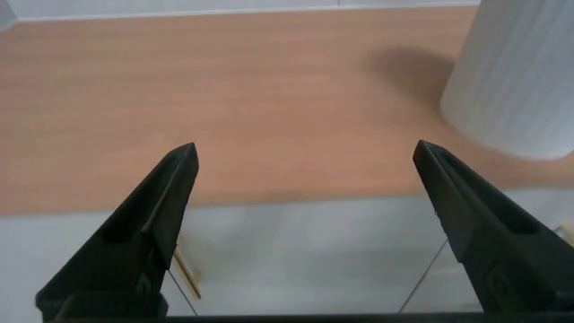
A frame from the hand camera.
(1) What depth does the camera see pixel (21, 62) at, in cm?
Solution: 46 centimetres
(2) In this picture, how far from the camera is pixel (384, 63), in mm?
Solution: 460 millimetres
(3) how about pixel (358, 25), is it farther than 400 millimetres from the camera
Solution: Yep
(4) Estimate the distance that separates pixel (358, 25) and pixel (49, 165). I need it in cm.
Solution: 56 centimetres
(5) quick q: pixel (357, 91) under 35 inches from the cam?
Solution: Yep
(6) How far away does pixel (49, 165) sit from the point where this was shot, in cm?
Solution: 30 centimetres
